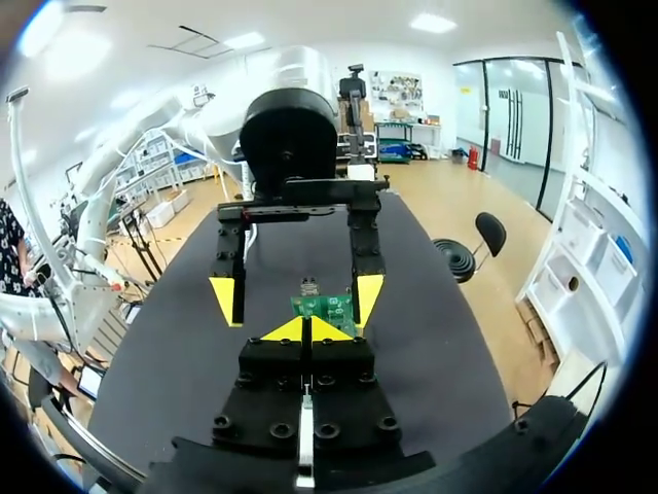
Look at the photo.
the spot at <355, 128> depth (from camera) - 2.0 meters
distance from camera to the spot at <437, 206> - 2.1 meters
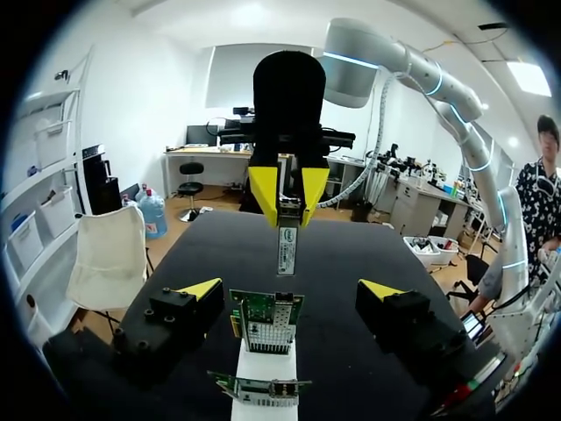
the spot at <350, 151> depth (from camera) - 2.7 meters
distance from camera to the spot at <307, 311> - 0.3 meters
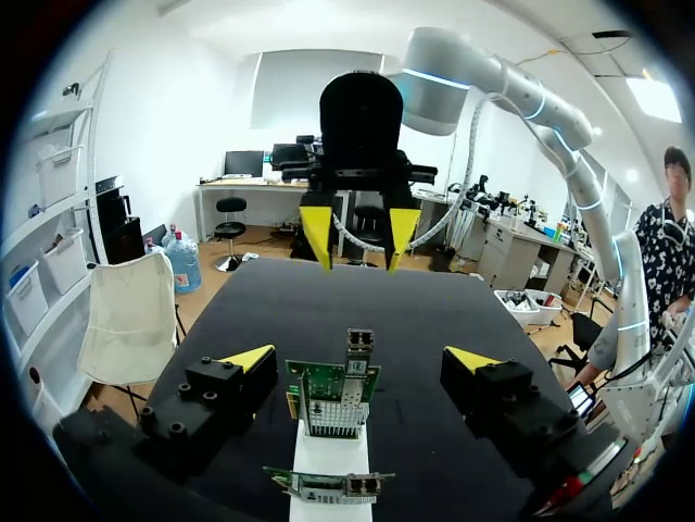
the spot at <535, 312> depth (from camera) - 1.5 meters
distance from camera to the spot at <517, 273> - 1.7 meters
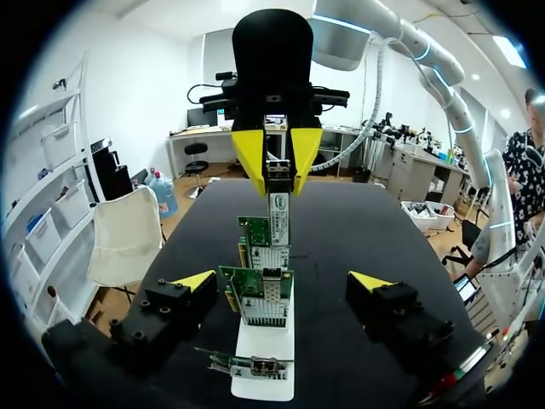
the spot at <236, 168> depth (from camera) - 2.9 meters
distance from camera to the spot at <379, 152> - 2.1 meters
